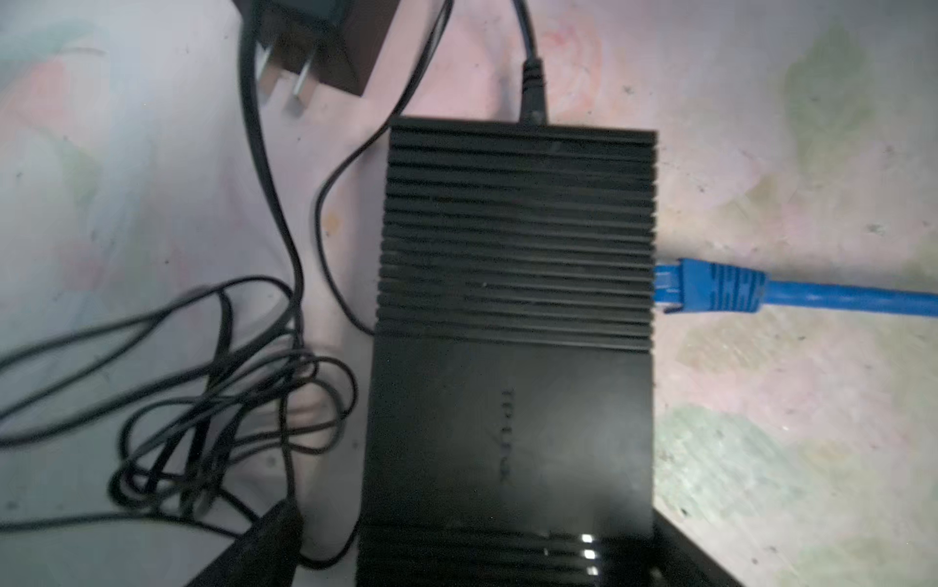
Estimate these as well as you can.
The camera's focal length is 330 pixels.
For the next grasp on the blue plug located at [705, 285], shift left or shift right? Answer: right
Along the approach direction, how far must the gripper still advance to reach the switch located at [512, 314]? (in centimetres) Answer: about 0.8 centimeters
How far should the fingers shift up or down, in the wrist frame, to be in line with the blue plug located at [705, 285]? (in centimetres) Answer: up: 5.6 centimeters
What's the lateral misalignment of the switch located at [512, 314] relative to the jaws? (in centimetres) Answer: right: 1.4 centimeters
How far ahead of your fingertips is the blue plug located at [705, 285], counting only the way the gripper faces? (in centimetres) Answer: about 2.1 centimeters
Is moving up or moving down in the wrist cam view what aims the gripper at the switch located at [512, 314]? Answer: up
